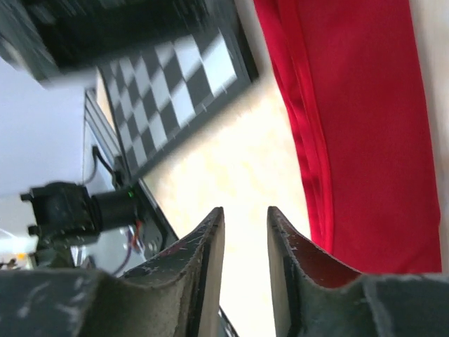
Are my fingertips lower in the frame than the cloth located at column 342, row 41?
yes
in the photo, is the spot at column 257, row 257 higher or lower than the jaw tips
lower
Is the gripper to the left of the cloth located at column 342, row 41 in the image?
yes
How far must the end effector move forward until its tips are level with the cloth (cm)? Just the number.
9.0
